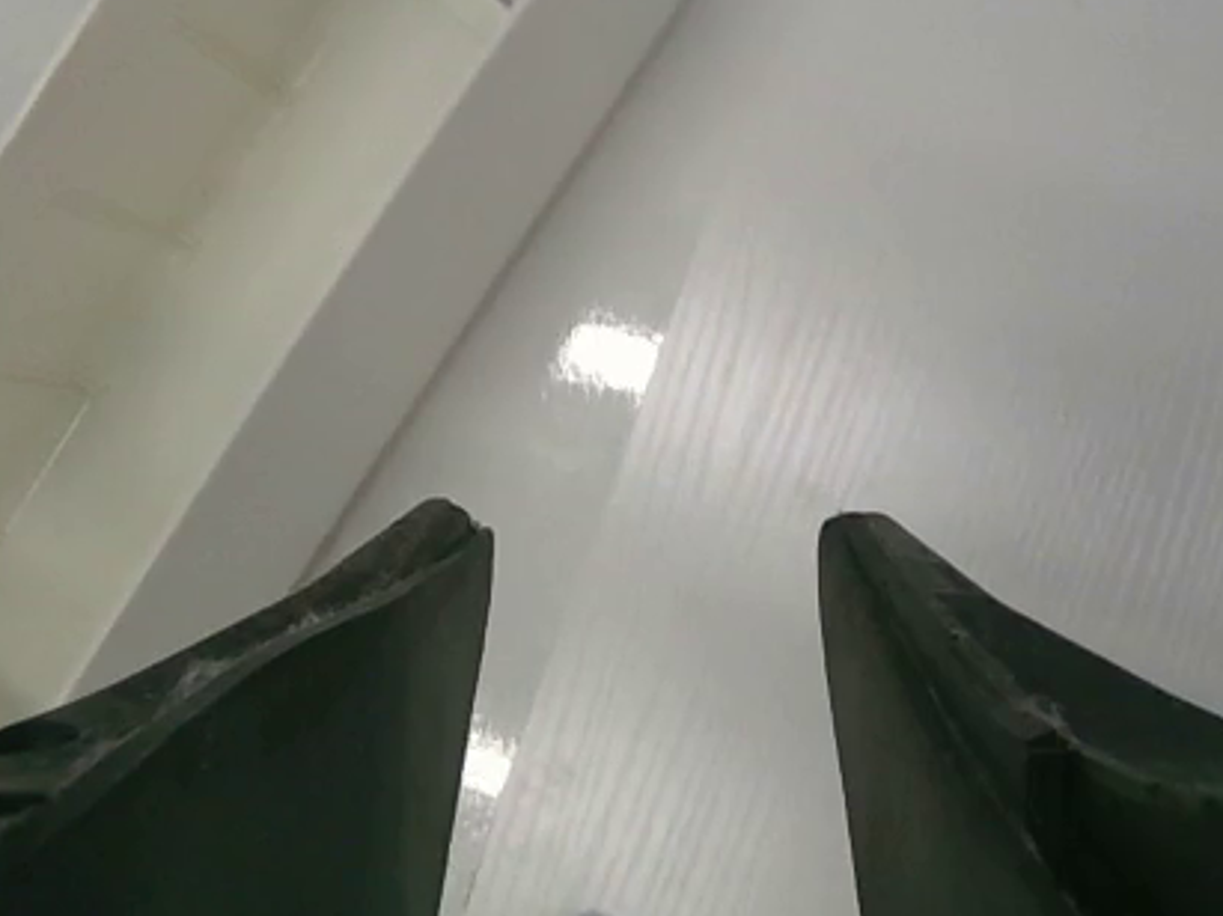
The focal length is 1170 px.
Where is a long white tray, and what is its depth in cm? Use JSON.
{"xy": [296, 141], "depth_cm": 35.9}
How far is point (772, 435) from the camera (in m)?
0.319
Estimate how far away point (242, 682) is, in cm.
8.4
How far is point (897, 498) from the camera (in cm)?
31.0
